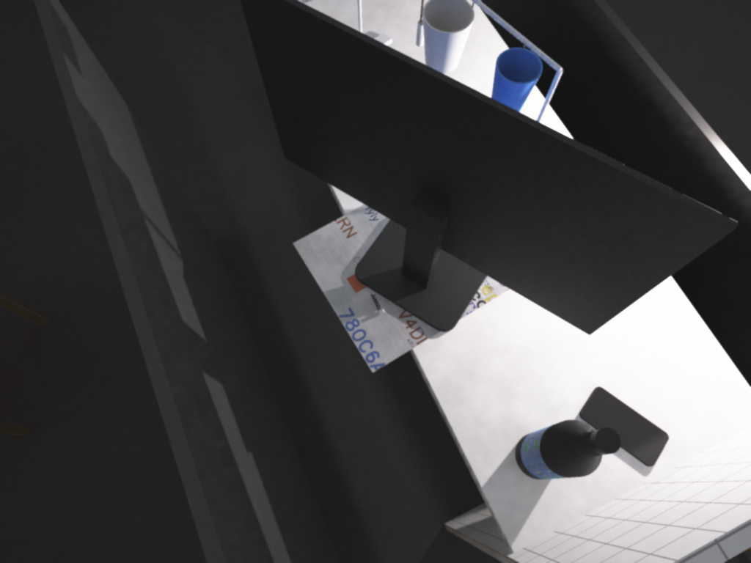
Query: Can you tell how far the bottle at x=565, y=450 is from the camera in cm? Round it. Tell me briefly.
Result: 71 cm from the camera.
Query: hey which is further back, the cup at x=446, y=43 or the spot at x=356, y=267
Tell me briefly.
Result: The farther one is the spot at x=356, y=267.
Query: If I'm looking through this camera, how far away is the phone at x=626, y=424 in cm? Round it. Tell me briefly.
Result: I'd estimate 92 cm.
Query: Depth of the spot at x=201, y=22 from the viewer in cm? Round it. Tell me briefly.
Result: Looks like 244 cm.
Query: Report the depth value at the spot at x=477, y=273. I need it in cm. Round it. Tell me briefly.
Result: Approximately 102 cm.
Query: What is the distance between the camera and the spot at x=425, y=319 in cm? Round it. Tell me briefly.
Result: Roughly 99 cm from the viewpoint.
